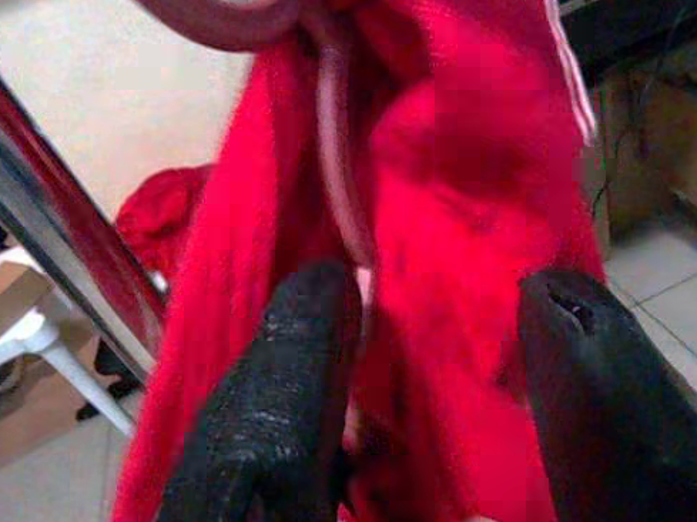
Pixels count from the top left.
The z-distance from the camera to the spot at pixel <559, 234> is 4.1 inches.
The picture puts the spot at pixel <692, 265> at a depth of 42.4 inches.
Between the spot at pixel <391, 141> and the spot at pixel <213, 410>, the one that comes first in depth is the spot at pixel <213, 410>.
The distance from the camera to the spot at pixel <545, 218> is 4.0 inches.
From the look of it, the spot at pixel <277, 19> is 3.6 inches from the camera.
